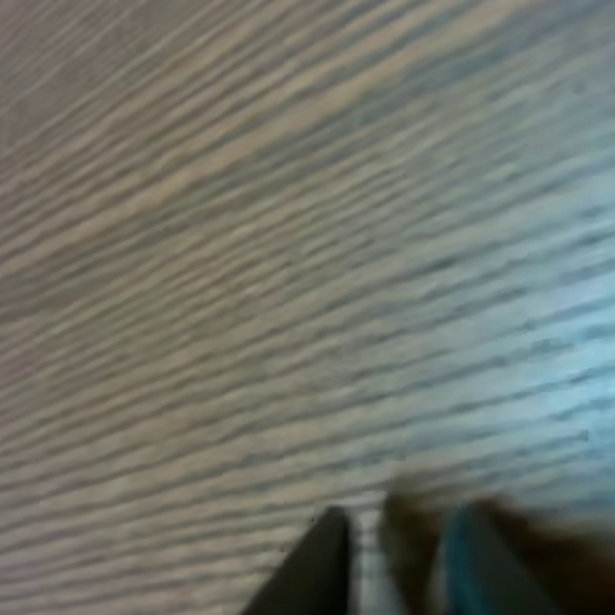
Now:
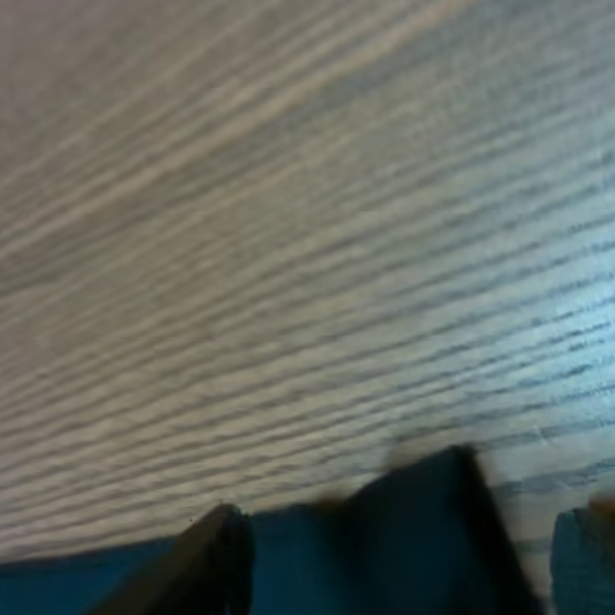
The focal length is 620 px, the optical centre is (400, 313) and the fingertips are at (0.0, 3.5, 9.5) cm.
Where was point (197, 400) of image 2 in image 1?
[239, 458]
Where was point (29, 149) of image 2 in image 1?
[32, 151]
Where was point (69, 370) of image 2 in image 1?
[76, 415]
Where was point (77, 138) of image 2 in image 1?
[90, 137]
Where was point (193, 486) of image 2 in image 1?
[236, 564]
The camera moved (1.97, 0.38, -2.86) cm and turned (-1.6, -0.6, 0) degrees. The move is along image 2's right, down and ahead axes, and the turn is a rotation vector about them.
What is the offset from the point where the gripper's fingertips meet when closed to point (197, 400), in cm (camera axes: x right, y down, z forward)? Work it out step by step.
In image 1: (239, 458)
Lens distortion: small
Without the rotation = (239, 458) rotated by (1.6, 0.6, 0) degrees = (247, 439)
Parallax in x = 247 - 197 = 50 px
Pixels from centre = 247 - 400 = -153 px
Depth = (focal length * move right - pixels from centre * move ahead) / parallax = (620 * 1.97 - (-153) * (-2.86)) / 50 = (1221.4 - 437.58) / 50 = 783.82 / 50 = 15.7 cm
Right of the camera = (x - centre x) * depth / focal length = (197 - 400) * 15.7 / 620 = -5.1 cm
Down from the camera = (y - centre y) * depth / focal length = (400 - 313) * 15.7 / 620 = 2.2 cm
Offset = (right, down, depth) - fingertips = (-5.1, 2.2, 15.7) - (0.0, 3.5, 9.5) = (-5.1, -1.3, 6.2) cm
Between the fingers? no
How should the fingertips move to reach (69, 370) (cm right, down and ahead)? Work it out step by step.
In image 1: (76, 415)
Lens distortion: small
Without the rotation = (76, 415) rotated by (1.6, 0.6, 0) degrees = (86, 397)
Parallax in y = 397 - 370 = 27 px
Pixels from centre = 397 - 313 = 84 px
Depth = (focal length * move down - pixels from centre * move ahead) / parallax = (620 * 0.38 - 84 * (-2.86)) / 27 = (235.6 - (-240.24)) / 27 = 475.84 / 27 = 17.6 cm
Right of the camera = (x - centre x) * depth / focal length = (69 - 400) * 17.6 / 620 = -9.4 cm
Down from the camera = (y - centre y) * depth / focal length = (370 - 313) * 17.6 / 620 = 1.6 cm
Offset = (right, down, depth) - fingertips = (-9.4, 1.6, 17.6) - (0.0, 3.5, 9.5) = (-9.4, -1.9, 8.1) cm
Between the fingers? no
